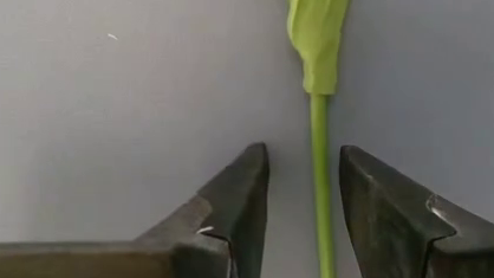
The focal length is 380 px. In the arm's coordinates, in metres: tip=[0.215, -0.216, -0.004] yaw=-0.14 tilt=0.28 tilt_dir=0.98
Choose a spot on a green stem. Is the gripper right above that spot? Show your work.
Green stem: at (319, 152)
Spot straight below the gripper: (302, 165)
Offset right in the image ~ 0.003 m
Offset up in the image ~ 0.005 m
Image right, in the arm's axes = (cos(yaw), sin(yaw)) = (cos(-0.14), sin(-0.14)) = (0.990, -0.140)
Image up, in the arm's axes = (-sin(yaw), cos(yaw)) = (0.140, 0.990)
Move = offset right * image right + offset up * image up = 0.003 * (0.990, -0.140) + 0.005 * (0.140, 0.990) = (0.004, 0.005) m
New position = tip + move = (0.215, -0.216) + (0.004, 0.005) = (0.219, -0.211) m
Distance to move = sqrt(0.004**2 + 0.005**2) = 0.006 m
Lined up (within 0.02 m)? 0.006 < 0.02, so yes
